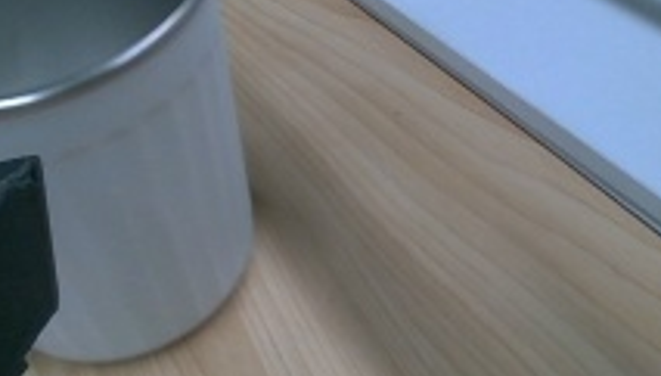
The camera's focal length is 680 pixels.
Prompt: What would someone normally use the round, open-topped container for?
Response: Holding drinks or small items

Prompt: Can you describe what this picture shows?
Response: A pale cylindrical container with a shiny metal rim stands on a light wood-grain surface, with a dark object at the left edge and a flat, pale panel with a grey border at the upper right.

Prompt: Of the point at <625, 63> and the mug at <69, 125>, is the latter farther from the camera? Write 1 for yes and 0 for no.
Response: 0

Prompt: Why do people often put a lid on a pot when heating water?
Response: A lid traps heat and steam, so the water boils faster.

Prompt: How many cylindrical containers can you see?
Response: Just one

